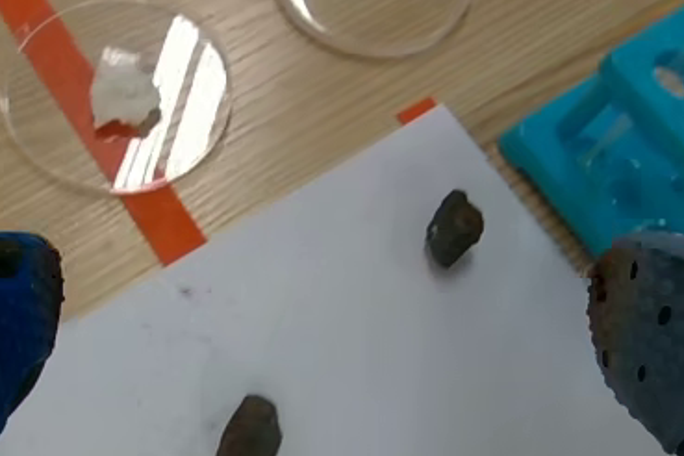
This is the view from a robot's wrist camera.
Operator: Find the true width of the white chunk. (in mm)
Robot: About 24 millimetres
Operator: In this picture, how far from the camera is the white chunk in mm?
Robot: About 278 millimetres
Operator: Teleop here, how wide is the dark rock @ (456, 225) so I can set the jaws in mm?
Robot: About 24 millimetres
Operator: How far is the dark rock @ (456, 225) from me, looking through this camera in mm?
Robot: About 267 millimetres
